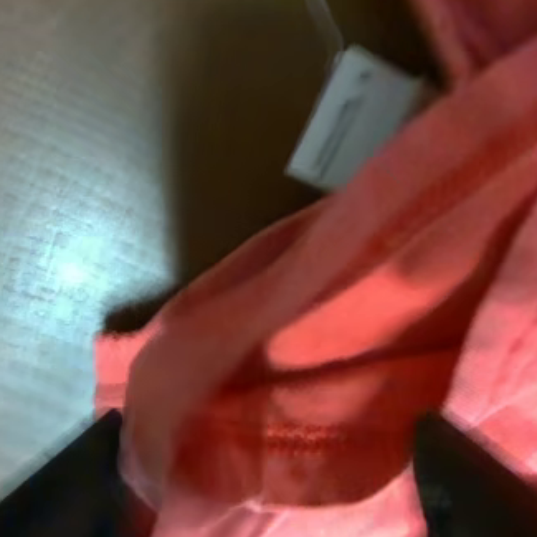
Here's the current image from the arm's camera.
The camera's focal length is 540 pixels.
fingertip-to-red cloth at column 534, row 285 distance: 66 mm
